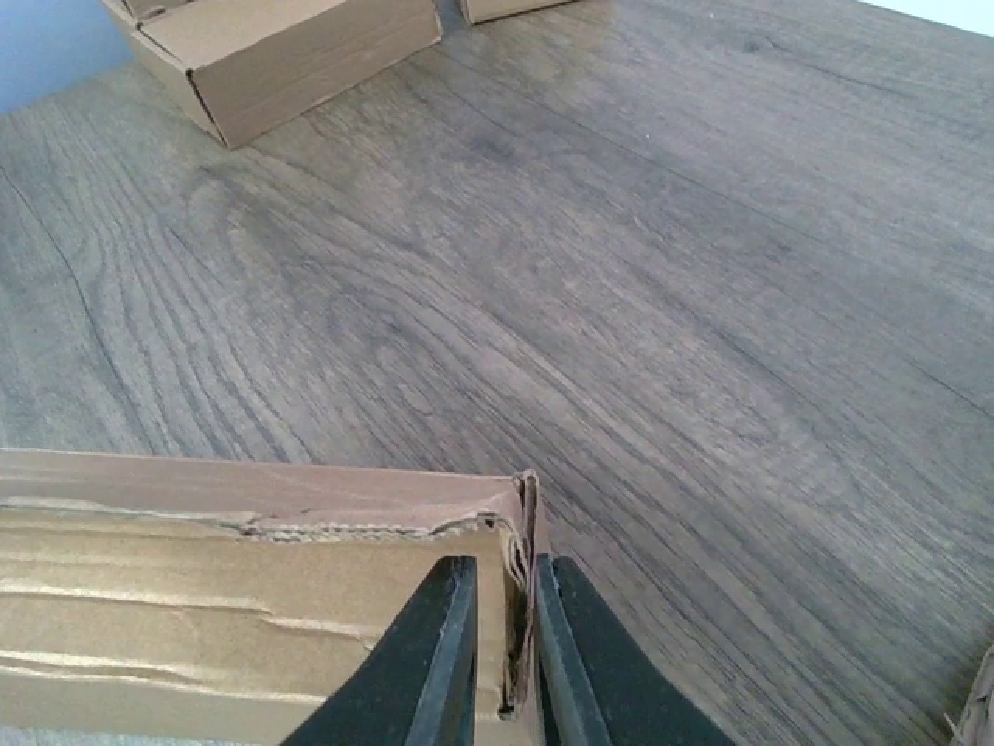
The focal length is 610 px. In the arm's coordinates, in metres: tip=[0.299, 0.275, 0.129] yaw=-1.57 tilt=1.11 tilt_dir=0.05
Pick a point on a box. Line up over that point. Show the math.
Box: at (243, 66)
Spot straight below the gripper: (542, 717)
Error right in the picture ≈ -0.171 m
Error up in the picture ≈ 0.351 m
Picture right, in the arm's axes = (cos(yaw), sin(yaw)) = (cos(-1.57), sin(-1.57)) = (0.001, -1.000)
Picture up, in the arm's axes = (-sin(yaw), cos(yaw)) = (1.000, 0.001)
Move = error right * picture right + error up * picture up = -0.171 * (0.001, -1.000) + 0.351 * (1.000, 0.001) = (0.351, 0.171) m
Goal = tip + move = (0.299, 0.275) + (0.351, 0.171) = (0.650, 0.446) m
Length of the move = sqrt(0.351^2 + 0.171^2) = 0.390 m
Lined up before moving (within 0.02 m)? 0.390 >= 0.02, so no
